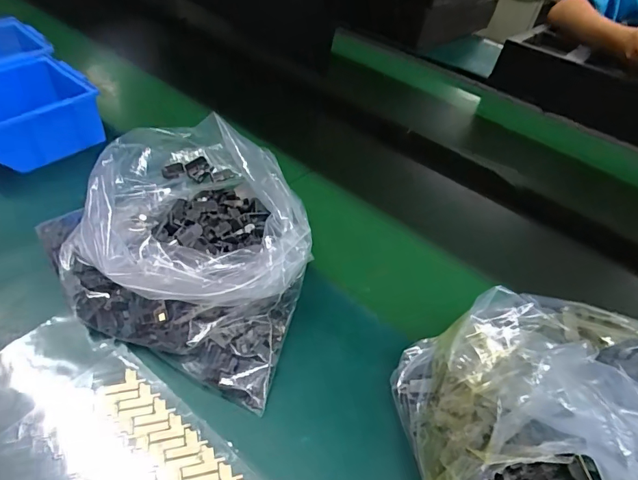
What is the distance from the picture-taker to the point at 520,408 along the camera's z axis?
0.758ft

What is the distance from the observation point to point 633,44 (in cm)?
80.6

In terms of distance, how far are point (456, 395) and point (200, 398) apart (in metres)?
0.180

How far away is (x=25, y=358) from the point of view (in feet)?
1.044

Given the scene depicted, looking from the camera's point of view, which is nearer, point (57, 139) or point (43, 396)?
point (43, 396)

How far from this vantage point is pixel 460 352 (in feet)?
0.922

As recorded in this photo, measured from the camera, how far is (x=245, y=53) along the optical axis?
76.8 centimetres

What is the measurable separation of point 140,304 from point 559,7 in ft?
3.743

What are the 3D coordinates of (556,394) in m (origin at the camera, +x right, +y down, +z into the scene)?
(0.124, 0.081, 0.223)

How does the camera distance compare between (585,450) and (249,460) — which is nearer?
(585,450)

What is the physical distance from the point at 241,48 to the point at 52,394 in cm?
64.2

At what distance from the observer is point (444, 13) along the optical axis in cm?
98.2

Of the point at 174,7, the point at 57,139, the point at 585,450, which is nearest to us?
the point at 585,450

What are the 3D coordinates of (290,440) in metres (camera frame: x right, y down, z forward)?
(-0.020, 0.141, 0.299)

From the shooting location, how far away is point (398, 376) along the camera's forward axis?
1.047 feet

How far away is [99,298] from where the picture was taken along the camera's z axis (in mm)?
327

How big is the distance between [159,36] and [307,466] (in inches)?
28.95

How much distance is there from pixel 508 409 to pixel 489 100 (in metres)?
0.778

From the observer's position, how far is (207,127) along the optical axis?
38.2 centimetres

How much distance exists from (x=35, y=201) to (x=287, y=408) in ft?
1.051

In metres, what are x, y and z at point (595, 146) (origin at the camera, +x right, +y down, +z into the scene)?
(0.532, -0.180, 0.818)

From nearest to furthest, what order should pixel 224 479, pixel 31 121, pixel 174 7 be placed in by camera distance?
pixel 224 479
pixel 31 121
pixel 174 7

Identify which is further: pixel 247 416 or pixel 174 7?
pixel 174 7
